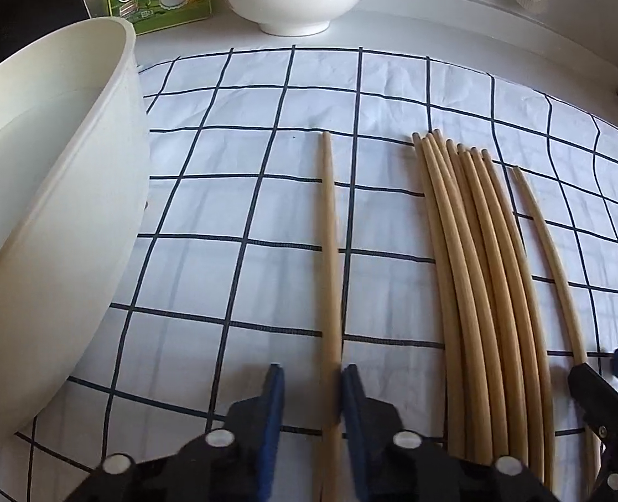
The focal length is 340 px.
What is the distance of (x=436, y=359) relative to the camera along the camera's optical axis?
0.124 meters

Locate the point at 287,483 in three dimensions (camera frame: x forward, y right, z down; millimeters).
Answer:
(101, -8, 83)

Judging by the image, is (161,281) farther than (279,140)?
No

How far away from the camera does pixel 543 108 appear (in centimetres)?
18.4

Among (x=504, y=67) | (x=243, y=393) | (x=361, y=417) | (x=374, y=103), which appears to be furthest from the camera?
(x=504, y=67)

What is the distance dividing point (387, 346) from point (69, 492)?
0.158 m

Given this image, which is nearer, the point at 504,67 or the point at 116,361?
the point at 116,361

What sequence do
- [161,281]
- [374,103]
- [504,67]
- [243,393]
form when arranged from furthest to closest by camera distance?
[504,67] → [374,103] → [161,281] → [243,393]

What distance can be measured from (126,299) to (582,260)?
0.243 metres

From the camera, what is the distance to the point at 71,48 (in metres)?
0.166

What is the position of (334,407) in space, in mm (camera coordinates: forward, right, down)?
(115, 9, 57)

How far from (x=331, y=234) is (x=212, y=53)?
18.0 centimetres

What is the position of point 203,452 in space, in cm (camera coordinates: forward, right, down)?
(6.7, -2.5, 4.7)

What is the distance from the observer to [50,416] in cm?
11.0

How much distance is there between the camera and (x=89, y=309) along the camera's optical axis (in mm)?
111

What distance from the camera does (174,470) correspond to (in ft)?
0.196

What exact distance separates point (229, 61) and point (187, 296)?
176mm

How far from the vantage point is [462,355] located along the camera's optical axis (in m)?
0.123

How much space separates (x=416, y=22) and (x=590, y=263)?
11.76 inches

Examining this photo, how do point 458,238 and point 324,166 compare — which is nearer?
point 458,238

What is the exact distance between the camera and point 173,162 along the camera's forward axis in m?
0.181

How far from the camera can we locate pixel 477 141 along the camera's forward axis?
19.0cm

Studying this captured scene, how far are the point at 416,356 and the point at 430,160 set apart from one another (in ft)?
0.341
